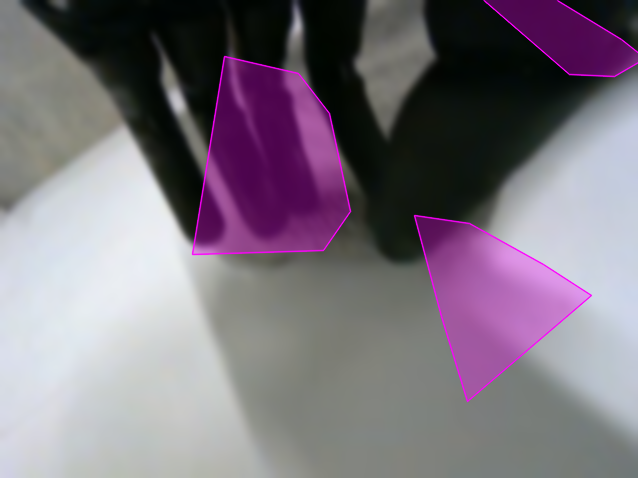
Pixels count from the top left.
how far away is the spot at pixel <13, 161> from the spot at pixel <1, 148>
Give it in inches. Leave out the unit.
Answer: 0.9
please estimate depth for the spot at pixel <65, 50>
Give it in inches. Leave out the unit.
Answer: 21.8
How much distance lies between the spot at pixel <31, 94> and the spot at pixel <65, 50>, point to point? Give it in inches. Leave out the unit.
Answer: 3.1
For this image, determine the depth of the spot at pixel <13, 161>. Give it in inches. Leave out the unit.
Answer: 22.8
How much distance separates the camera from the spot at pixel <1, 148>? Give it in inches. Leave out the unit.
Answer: 22.3
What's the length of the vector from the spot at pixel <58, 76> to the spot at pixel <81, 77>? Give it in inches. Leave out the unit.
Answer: 1.1
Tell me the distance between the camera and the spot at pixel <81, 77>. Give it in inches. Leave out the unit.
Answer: 22.6
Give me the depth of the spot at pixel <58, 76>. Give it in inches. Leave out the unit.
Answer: 22.1
